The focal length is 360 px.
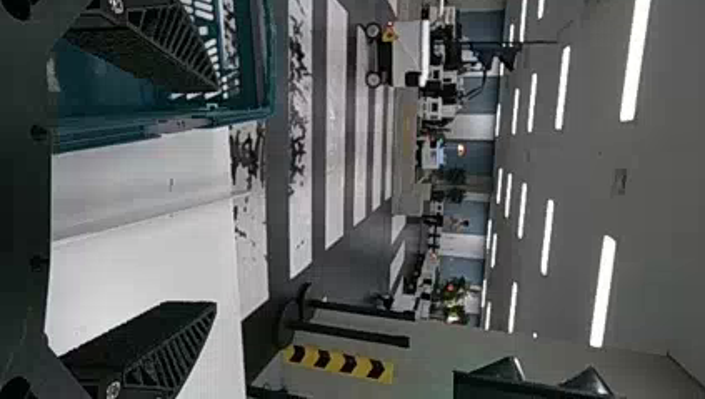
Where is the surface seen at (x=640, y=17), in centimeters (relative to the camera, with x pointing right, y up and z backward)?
(265.6, 167.8, -328.4)

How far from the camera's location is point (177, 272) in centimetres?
50.9

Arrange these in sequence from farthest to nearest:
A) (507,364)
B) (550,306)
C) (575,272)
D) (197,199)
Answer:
(550,306) → (575,272) → (507,364) → (197,199)

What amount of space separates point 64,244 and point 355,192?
391.6 cm

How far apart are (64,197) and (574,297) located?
538.2 centimetres

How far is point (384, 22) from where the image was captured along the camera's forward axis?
16.795 ft

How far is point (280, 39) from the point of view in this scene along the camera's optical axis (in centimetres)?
228.1

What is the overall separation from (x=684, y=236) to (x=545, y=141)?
438.6 cm

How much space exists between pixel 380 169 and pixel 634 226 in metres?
3.21

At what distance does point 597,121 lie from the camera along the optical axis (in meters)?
4.23

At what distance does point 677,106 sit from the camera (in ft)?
8.86

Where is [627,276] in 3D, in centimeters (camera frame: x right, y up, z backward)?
(251.6, -70.3, -327.6)

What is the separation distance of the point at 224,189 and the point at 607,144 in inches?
177.24

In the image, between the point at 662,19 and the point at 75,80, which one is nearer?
the point at 75,80

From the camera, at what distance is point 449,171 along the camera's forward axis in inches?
565.13

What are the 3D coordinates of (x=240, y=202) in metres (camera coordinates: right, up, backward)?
(-0.614, -0.018, -1.988)

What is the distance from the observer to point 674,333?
2.58 m

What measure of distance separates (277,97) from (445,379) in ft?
6.96

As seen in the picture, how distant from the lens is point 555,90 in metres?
6.09

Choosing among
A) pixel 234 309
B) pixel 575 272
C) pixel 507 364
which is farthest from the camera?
pixel 575 272

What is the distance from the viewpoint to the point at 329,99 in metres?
3.18

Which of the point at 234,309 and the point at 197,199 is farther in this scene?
the point at 234,309

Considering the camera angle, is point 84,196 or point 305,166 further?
point 305,166
